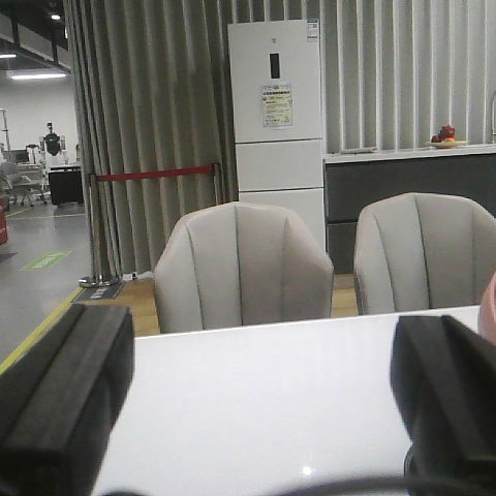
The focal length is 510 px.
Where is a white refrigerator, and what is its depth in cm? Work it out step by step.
Position in the image: (277, 115)
Edges: (236, 136), (322, 133)
Span in pixels = √((322 − 236)² + (136 − 133)²) = 86 px
True span ≈ 55.5 cm
Depth = focal length × true span ÷ span in pixels = 510 × 55.5 ÷ 86 = 329.1 cm
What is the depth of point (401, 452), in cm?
56.1
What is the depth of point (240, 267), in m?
1.442
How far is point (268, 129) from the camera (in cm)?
327.5
